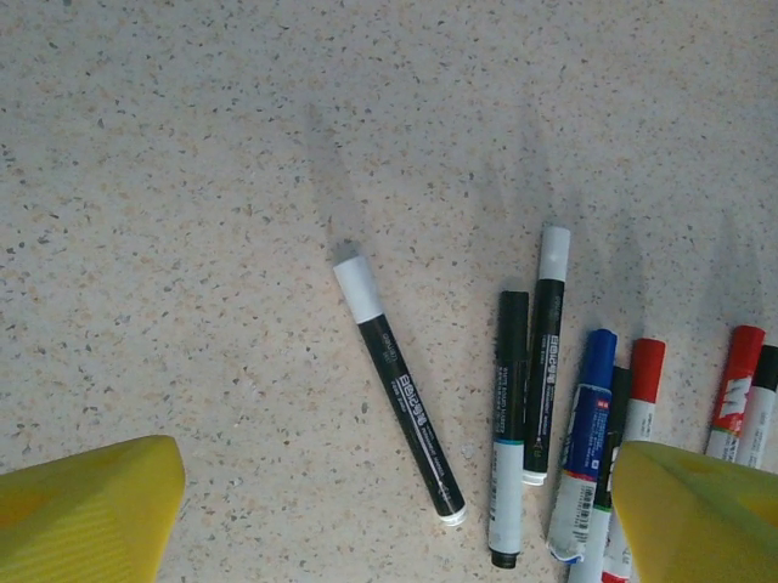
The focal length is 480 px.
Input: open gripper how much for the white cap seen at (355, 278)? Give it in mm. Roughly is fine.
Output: 16 mm.
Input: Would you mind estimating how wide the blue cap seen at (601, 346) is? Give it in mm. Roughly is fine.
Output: 16 mm.
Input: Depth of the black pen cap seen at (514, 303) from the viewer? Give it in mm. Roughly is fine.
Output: 259 mm.
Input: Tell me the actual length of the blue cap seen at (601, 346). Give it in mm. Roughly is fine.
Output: 33 mm.
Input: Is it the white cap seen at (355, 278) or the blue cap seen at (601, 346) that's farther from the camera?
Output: The blue cap.
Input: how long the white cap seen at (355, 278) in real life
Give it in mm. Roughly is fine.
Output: 31 mm.
